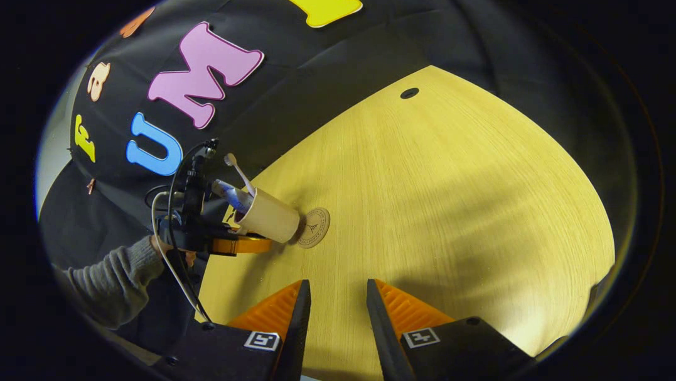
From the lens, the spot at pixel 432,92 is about 36.3 cm away.
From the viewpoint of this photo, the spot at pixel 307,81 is 50.8 cm away.
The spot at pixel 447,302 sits 14.3 cm from the camera.
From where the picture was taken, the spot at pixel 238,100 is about 51.7 cm away.
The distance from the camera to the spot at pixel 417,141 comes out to 31.4 cm.
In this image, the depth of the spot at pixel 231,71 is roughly 42.6 cm.
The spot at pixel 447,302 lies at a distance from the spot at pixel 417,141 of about 27.4 cm.
